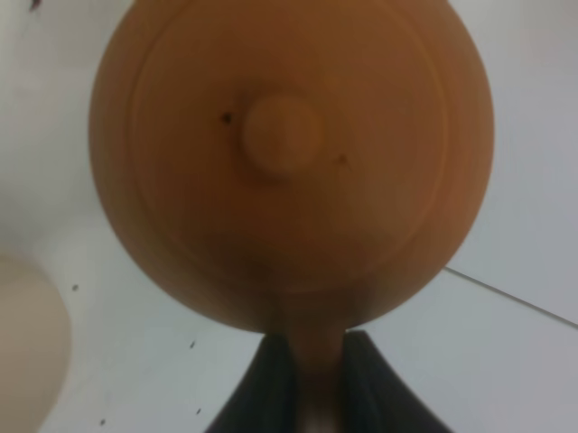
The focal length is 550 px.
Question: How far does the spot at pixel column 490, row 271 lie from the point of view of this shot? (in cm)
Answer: 45.0 cm

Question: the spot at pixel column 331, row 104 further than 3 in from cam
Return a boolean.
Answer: true

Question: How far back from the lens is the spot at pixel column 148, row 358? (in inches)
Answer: 11.0 in

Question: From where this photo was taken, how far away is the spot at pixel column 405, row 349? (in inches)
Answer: 19.7 in

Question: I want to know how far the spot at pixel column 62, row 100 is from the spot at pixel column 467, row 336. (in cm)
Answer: 39.1 cm

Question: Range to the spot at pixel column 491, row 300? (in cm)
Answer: 45.5 cm

